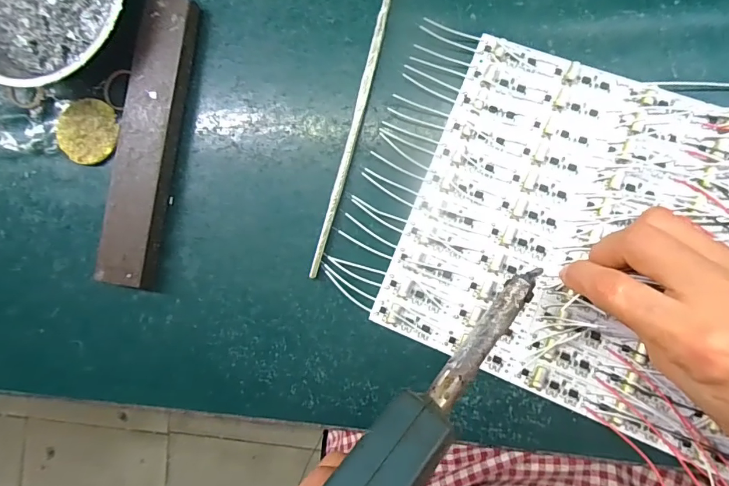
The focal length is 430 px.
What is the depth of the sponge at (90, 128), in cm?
30.3
